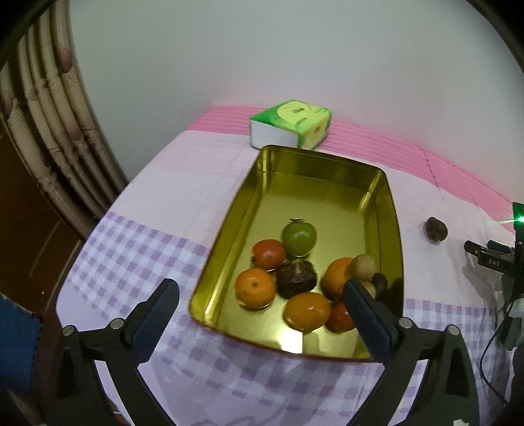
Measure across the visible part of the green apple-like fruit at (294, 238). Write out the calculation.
Physical span ≈ 3.7 cm
Endpoints: (281, 238), (316, 238)
Apparent span = 316 - 281 = 35 px
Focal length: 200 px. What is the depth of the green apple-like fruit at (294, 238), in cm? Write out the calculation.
Distance = focal length * physical span / apparent span = 200 * 3.7 / 35 = 21.1 cm
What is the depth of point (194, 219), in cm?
25.1
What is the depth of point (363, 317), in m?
0.079
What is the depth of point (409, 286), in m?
0.186
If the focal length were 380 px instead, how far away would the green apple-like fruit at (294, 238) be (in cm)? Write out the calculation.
Distance = focal length * physical span / apparent span = 380 * 3.7 / 35 = 40.2 cm
